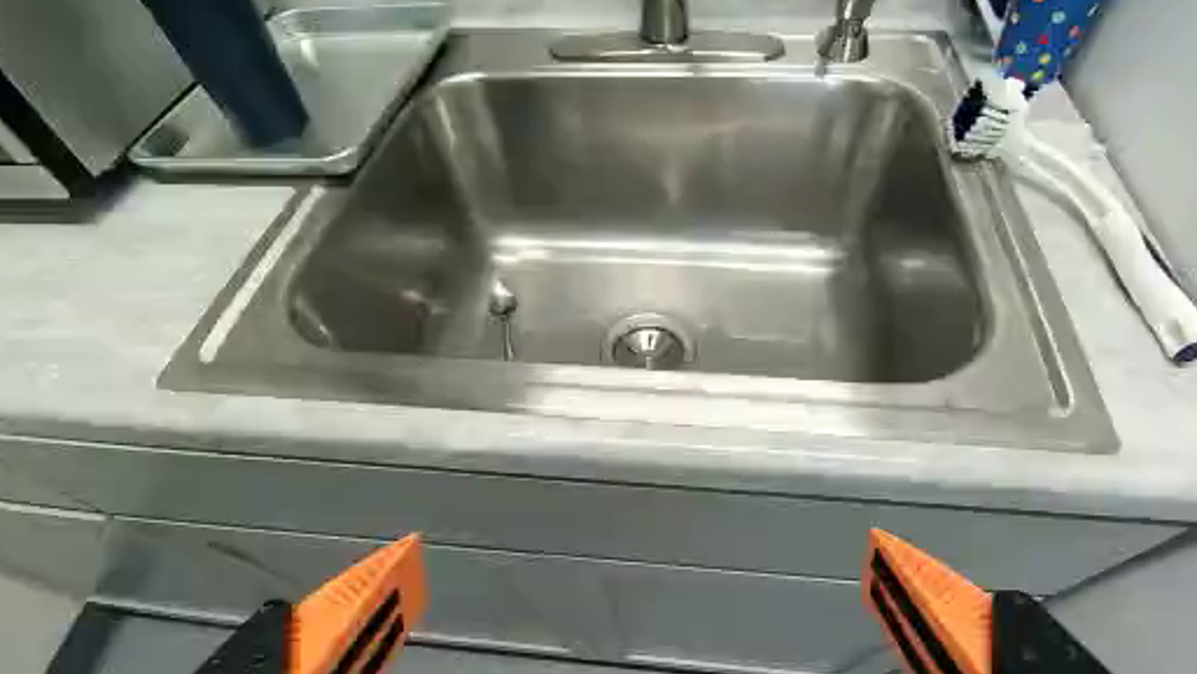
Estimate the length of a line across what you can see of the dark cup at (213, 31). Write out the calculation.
True size: about 7.6 cm
Endpoints: (176, 50), (258, 11)
Apparent size = sqrt((258 - 176)^2 + (50 - 11)^2) = 91 px
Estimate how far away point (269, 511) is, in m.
0.489
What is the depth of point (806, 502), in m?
0.367
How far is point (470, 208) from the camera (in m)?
0.697
